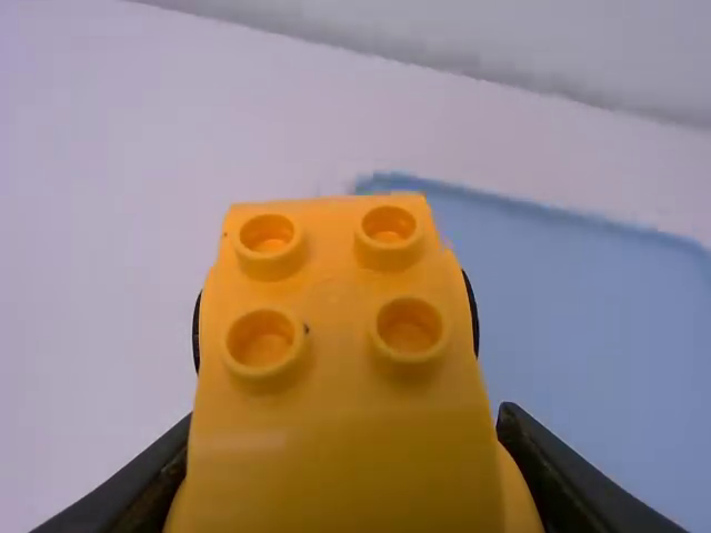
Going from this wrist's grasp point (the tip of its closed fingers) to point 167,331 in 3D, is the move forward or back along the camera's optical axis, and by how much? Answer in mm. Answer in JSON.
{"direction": "forward", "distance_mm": 126}

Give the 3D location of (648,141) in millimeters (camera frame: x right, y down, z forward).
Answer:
(252, -113, 373)

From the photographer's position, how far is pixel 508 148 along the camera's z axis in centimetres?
33.6

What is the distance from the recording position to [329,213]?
0.078 metres

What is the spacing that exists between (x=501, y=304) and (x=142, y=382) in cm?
19.9

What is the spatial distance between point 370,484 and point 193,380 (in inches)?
7.04

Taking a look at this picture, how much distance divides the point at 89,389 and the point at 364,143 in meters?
0.225

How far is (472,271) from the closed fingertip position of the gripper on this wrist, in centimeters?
19.0

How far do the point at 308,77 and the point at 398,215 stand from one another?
303mm

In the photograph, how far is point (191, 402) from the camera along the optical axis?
206 millimetres

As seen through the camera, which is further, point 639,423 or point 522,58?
point 522,58

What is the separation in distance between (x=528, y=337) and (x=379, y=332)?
0.214m

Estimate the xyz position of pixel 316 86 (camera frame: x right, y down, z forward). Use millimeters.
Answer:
(-31, -143, 335)

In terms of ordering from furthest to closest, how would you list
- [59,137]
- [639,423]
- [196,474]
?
[59,137] → [639,423] → [196,474]

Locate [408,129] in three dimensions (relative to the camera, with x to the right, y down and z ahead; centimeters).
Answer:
(3.9, -10.7, 32.7)

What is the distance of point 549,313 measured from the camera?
26.3cm

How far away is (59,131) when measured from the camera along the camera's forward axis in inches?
10.73

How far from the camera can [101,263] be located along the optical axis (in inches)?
9.18

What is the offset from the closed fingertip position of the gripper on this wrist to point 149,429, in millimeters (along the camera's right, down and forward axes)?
(-95, 37, 102)

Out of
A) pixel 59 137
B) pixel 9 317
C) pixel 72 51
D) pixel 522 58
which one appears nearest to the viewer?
pixel 9 317

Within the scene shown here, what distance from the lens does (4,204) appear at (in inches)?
9.48

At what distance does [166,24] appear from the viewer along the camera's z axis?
34.3 centimetres

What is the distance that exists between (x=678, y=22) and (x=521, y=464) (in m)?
0.404

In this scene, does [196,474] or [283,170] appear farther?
[283,170]

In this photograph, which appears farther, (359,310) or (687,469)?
(687,469)

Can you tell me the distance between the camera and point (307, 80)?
0.337 metres

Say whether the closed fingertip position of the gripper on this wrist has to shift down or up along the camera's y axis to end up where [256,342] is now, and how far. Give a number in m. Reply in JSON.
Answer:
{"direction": "up", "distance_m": 0.024}
